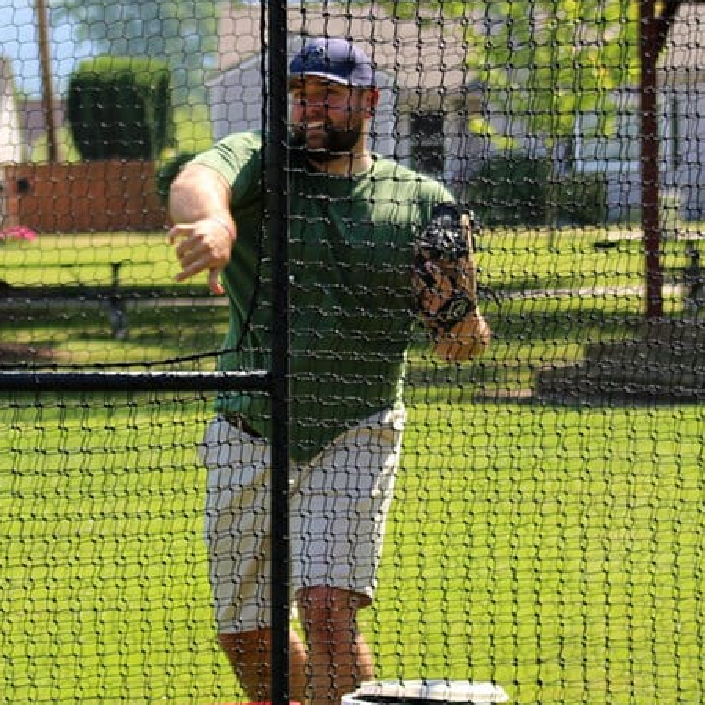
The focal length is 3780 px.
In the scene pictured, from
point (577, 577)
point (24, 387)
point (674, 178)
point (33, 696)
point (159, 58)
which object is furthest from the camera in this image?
point (159, 58)

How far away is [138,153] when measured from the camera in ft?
98.8

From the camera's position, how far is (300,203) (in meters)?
9.38

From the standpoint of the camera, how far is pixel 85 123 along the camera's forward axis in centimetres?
3472

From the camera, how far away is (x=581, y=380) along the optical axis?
44.4ft

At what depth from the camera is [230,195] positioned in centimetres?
900

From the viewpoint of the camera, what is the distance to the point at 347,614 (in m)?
9.46

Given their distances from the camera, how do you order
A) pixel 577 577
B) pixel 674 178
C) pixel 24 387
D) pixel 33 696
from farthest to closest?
pixel 674 178, pixel 577 577, pixel 33 696, pixel 24 387

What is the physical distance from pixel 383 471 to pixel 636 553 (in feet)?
22.2

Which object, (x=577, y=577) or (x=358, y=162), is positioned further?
(x=577, y=577)

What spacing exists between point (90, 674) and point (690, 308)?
691 centimetres

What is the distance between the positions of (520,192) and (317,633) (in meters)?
14.7

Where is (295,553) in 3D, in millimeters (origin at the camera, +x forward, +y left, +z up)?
(9386, 140, -498)

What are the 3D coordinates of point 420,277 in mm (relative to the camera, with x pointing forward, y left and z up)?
(9075, -162, 181)

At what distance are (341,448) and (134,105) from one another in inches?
778

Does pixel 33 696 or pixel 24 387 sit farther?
pixel 33 696

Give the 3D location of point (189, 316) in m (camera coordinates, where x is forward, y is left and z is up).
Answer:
(31.46, 1.36, 0.30)

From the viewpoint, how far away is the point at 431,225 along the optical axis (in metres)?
9.09

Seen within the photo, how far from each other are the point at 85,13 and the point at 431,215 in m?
35.7

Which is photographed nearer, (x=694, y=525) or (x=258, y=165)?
(x=258, y=165)

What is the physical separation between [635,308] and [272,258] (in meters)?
12.3

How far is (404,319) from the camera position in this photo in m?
9.37

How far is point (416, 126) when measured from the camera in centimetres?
1374
